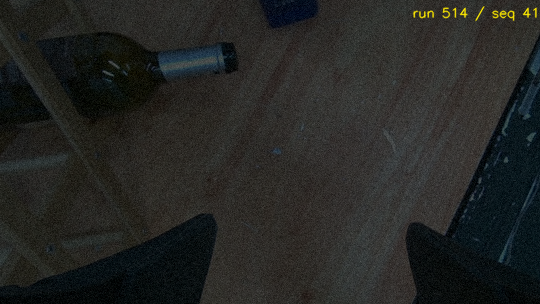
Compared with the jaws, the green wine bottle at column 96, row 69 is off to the left.
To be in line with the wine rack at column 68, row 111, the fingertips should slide 20.0 centimetres to the left.
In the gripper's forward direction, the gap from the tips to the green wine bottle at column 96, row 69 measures 17.3 centimetres.
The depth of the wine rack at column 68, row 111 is 26.7 centimetres.
